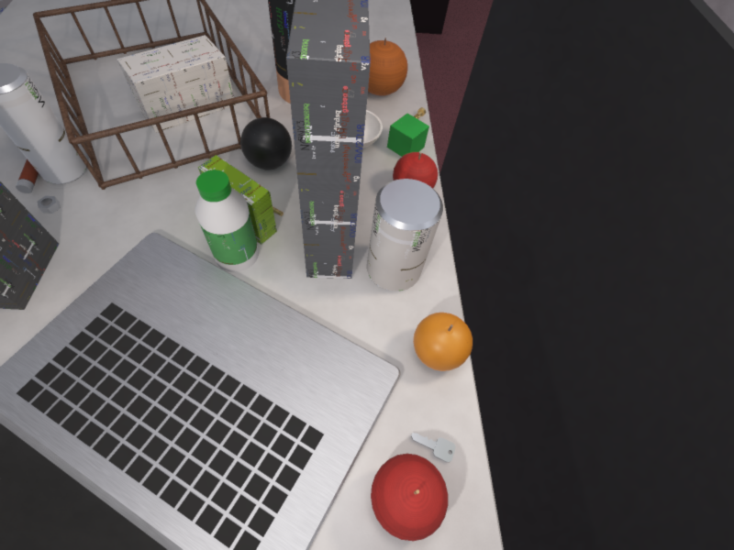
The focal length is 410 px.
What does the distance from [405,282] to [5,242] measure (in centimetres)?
40.5

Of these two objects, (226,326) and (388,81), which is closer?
(226,326)

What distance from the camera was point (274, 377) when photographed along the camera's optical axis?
403 mm

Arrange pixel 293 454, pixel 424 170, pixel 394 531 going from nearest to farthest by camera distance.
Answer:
pixel 394 531 → pixel 293 454 → pixel 424 170

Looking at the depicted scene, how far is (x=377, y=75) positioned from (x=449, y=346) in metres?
0.441

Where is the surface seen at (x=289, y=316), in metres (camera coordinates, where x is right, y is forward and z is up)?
(-0.083, 0.439, -0.045)

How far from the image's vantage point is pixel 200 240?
49.6cm

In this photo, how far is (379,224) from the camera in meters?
0.395

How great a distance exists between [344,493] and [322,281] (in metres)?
0.221

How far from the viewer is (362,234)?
0.520m

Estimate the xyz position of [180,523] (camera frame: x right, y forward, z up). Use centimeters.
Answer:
(-15.2, 33.4, -20.3)

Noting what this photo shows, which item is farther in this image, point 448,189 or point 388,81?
point 448,189

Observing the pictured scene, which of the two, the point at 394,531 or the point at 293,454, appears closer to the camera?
the point at 394,531

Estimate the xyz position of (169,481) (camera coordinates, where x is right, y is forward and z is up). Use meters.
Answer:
(-0.169, 0.349, -0.176)

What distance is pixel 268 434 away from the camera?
374 millimetres

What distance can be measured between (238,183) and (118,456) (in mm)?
285

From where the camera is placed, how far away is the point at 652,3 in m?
0.575

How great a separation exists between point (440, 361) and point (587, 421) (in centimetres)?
47.0

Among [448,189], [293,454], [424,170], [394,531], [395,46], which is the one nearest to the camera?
[394,531]

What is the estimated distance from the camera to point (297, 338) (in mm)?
426

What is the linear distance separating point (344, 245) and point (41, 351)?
0.313 metres

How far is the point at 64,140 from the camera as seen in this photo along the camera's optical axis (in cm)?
49.3

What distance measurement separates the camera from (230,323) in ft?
1.409
